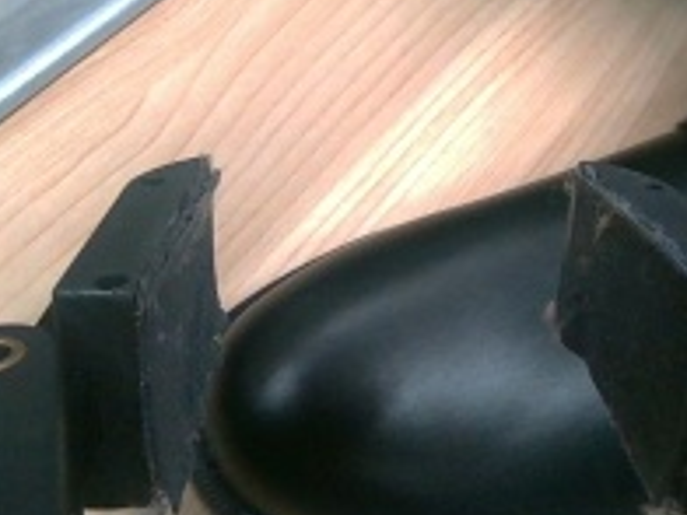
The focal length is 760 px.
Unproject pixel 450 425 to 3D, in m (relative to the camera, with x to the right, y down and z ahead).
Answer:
(0.021, 0.033, 0.153)

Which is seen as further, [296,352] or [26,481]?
[296,352]

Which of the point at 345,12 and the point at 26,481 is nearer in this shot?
the point at 26,481

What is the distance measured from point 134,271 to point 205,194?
24 mm

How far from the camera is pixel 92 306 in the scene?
7.4 centimetres

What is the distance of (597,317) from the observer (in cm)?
9.8

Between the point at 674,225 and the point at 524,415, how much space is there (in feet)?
0.242

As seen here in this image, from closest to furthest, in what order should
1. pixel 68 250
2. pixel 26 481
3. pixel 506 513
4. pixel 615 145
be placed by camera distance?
1. pixel 26 481
2. pixel 506 513
3. pixel 68 250
4. pixel 615 145

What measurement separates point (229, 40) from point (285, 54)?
19mm

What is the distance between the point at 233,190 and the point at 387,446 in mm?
98

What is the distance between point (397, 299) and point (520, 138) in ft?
0.338

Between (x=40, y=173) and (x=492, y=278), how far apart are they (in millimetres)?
132

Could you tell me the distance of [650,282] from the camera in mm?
85

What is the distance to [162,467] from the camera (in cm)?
8.1

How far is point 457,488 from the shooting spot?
0.154 metres

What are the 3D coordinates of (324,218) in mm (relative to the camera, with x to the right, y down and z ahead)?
(-6, -12, 222)

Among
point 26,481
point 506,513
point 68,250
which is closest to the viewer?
point 26,481

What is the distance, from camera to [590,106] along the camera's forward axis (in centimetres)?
25.0

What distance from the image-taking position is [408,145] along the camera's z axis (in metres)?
0.235

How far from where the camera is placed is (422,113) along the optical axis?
0.240 m

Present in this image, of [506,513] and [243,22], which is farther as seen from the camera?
[243,22]

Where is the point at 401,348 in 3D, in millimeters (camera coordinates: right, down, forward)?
(12, 18, 157)

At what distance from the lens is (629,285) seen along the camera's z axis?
0.090 metres
